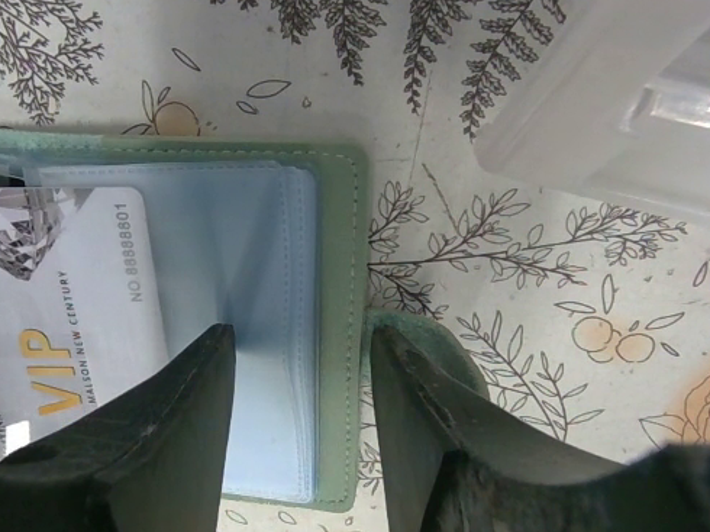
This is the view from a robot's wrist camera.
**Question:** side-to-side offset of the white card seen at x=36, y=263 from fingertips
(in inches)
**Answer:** Left 2.4 in.

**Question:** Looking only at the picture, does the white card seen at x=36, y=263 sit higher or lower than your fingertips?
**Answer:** Higher.

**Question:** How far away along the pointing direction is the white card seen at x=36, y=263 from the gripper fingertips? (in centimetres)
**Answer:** 1.0 cm.

